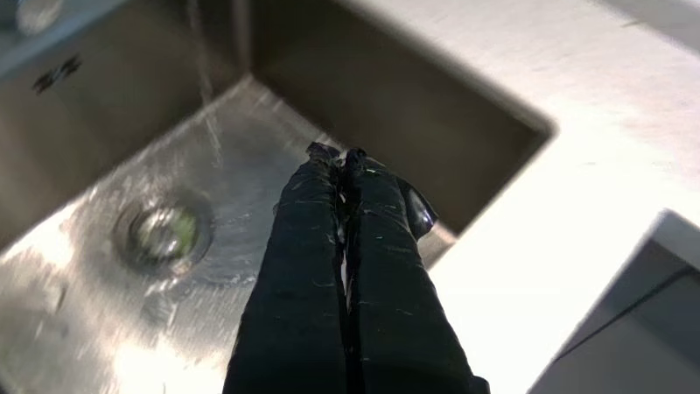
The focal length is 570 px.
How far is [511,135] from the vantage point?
54.5 centimetres

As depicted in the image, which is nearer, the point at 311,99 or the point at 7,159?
the point at 7,159

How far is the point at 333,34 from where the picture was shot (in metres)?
0.629

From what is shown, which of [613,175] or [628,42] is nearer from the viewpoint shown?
[613,175]

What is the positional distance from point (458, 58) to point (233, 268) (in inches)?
12.94

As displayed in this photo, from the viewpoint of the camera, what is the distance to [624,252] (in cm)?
44.6

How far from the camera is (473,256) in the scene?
0.430 m

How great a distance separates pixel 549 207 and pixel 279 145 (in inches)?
14.75

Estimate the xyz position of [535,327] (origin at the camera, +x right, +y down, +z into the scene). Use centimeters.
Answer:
(12.5, 9.0, 40.6)

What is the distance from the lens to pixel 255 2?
2.241 feet

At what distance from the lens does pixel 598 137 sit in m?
0.504

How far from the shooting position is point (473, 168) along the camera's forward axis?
0.603 meters

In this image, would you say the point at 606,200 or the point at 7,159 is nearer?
the point at 606,200

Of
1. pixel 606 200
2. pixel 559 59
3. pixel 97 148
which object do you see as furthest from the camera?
pixel 97 148

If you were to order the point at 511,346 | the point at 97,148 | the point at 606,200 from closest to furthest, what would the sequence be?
the point at 511,346 < the point at 606,200 < the point at 97,148

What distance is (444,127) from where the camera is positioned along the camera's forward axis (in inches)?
23.43

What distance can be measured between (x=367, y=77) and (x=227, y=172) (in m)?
0.213

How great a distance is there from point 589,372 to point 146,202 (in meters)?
0.576

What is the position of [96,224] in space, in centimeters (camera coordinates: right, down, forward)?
(-30.4, 3.3, 65.3)

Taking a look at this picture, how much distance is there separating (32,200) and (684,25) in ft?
2.247

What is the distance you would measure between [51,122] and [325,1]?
31.6 cm

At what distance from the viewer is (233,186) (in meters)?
0.699

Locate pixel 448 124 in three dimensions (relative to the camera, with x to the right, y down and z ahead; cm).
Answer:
(9.6, -7.2, 59.2)
